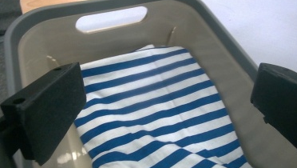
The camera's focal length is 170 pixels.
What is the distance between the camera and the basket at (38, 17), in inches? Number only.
6
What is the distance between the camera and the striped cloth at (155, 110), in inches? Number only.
8
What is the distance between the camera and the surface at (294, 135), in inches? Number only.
3
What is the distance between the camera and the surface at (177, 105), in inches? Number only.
8
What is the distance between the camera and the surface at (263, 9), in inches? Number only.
14
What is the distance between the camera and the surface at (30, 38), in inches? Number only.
7
